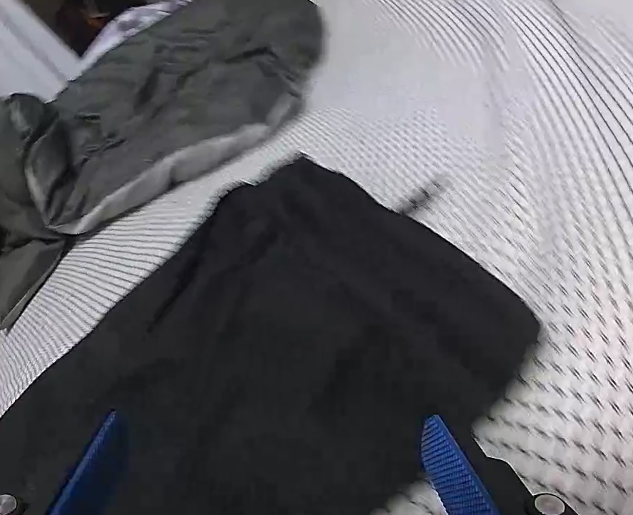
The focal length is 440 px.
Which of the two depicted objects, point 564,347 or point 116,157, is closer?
point 564,347

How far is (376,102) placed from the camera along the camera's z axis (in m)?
0.407

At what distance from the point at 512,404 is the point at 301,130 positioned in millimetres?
366

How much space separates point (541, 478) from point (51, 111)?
38.53 inches

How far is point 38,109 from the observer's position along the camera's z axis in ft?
2.366

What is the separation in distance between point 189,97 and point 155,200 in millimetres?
178

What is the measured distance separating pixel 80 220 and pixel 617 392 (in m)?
0.709

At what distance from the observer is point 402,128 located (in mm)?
349

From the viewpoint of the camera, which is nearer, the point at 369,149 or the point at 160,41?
the point at 369,149

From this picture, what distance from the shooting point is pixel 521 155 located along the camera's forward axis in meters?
0.252

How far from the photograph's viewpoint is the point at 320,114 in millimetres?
461

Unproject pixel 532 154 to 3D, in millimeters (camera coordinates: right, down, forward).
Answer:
(138, -67, 246)

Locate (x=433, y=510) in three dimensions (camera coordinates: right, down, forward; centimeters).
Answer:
(5.2, 10.4, 15.5)

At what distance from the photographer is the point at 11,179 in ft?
2.174

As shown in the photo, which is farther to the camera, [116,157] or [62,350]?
[116,157]

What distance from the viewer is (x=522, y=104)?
27.8 centimetres

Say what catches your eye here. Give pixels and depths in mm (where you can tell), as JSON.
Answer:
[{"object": "pants", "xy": [312, 324]}, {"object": "bed cover", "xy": [611, 182], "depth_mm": 198}, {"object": "comforter", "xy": [141, 96], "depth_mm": 757}]

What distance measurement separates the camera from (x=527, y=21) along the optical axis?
1.097 feet
